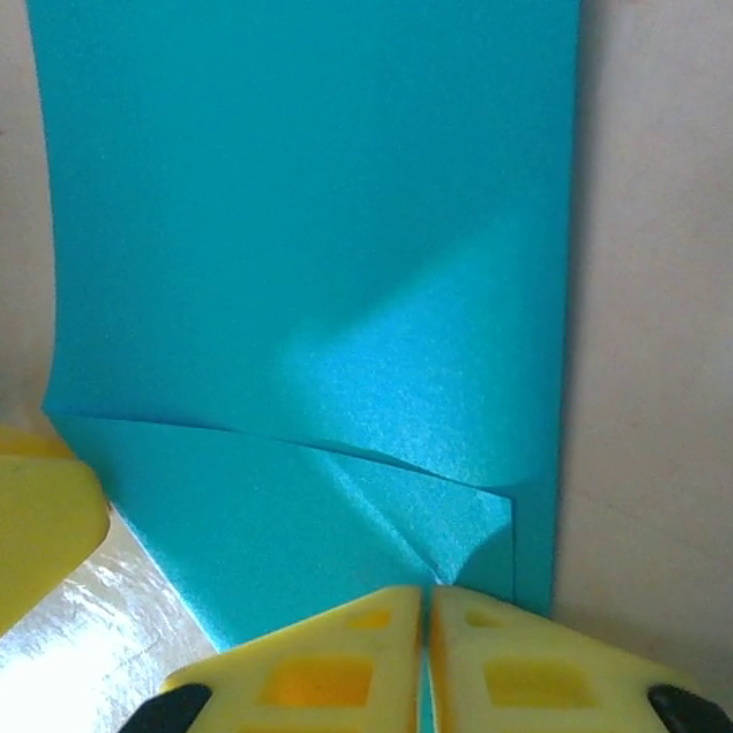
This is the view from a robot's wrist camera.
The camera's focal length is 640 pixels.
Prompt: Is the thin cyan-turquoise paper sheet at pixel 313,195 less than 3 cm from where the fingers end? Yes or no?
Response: no

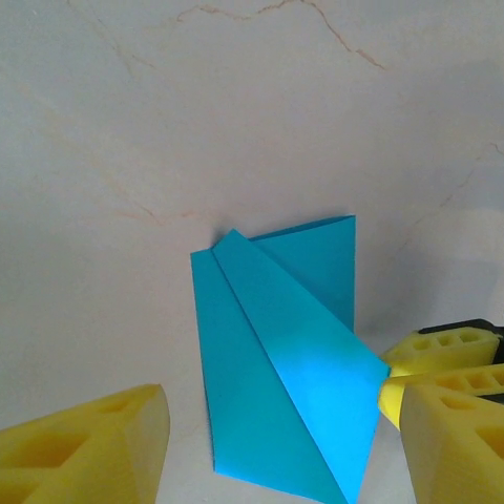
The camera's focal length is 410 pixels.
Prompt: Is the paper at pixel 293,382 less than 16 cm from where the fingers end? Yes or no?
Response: yes

